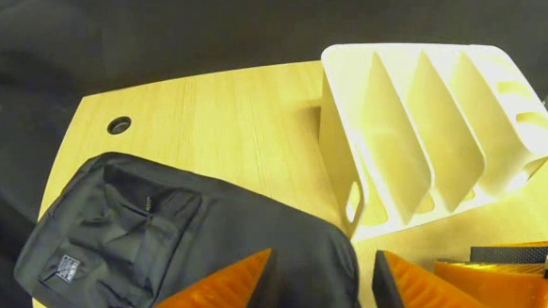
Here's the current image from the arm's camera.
Give me the depth of the black schoolbag seen at 214,257. Give it in millimetres.
Answer: 342 millimetres
The table seen at 118,125 vs the surface at 466,124: is the first one nearer the camera? Write 1 for yes and 0 for no.
Answer: 0
Camera-to-wooden desk seen at 251,125 range? Give it in millimetres.
Answer: 552 millimetres
From the camera's point of view, is the surface at 143,251 more than 200 millimetres away? Write 1 for yes and 0 for no.
Answer: 1
distance camera the surface at 194,92
Give it in millimetres.
Answer: 628 millimetres
Say the depth of the surface at 334,183. Give it in millimetres.
Answer: 439 millimetres
How far is the surface at 339,221 from where the picture was taken? Give it in millimetres.
Answer: 413 millimetres
How far are the surface at 143,251 and the surface at 298,108 from each other? Give it in millimetres.
Answer: 400 millimetres
